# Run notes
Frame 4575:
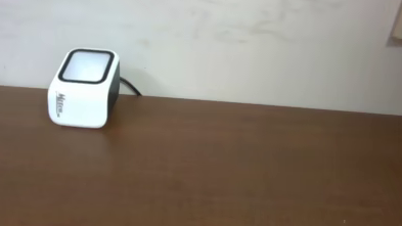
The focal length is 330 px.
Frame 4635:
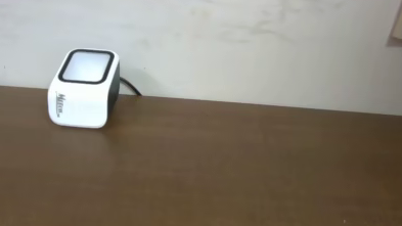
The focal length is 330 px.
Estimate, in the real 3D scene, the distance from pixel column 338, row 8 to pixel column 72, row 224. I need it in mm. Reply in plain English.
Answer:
Around 528 millimetres, point to point.
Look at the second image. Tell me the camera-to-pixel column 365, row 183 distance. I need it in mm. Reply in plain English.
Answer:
435 millimetres, roughly.
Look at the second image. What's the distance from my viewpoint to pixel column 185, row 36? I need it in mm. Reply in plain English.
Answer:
Close to 594 millimetres.
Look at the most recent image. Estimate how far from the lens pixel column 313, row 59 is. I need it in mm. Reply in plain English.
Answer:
Estimated at 616 millimetres.
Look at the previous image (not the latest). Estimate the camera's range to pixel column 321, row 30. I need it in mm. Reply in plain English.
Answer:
Maybe 595 millimetres.
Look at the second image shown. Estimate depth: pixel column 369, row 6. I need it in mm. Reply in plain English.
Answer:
582 millimetres, roughly.
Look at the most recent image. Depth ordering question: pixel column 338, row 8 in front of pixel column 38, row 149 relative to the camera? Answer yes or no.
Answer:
No
